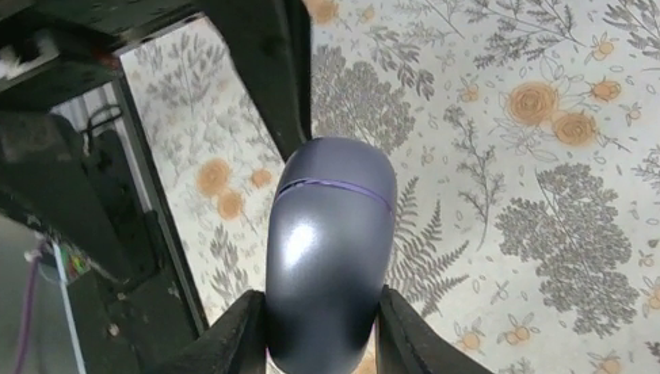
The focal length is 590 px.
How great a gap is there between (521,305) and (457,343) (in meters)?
0.054

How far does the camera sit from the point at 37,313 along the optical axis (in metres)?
0.605

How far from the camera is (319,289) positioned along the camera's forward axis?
0.391 ft

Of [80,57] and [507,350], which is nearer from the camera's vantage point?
[80,57]

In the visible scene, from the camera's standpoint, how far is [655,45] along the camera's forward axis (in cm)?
46.3

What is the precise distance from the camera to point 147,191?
610 mm

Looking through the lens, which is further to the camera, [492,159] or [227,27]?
[492,159]

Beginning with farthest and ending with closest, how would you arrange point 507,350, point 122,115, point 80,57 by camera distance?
point 122,115, point 507,350, point 80,57

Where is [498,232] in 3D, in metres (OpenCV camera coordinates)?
(0.130, 0.035, 0.453)

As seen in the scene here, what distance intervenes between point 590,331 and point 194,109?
43.9cm

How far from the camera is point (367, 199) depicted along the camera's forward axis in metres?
0.122

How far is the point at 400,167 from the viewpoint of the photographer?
1.668ft

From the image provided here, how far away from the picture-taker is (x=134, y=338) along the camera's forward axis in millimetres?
542

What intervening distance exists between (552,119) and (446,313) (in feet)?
0.577

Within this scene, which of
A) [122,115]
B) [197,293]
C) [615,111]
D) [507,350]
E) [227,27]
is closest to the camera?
[227,27]

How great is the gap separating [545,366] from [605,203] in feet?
0.417

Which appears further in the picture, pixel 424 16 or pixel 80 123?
pixel 80 123

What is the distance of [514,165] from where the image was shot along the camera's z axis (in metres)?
0.469

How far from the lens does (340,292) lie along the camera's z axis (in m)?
0.120

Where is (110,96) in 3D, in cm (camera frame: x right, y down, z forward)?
(-25.5, -10.4, 68.7)

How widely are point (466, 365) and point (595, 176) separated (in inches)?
15.47

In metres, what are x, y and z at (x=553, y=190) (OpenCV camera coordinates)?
(0.171, 0.003, 0.449)

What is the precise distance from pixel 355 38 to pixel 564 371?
35.6cm
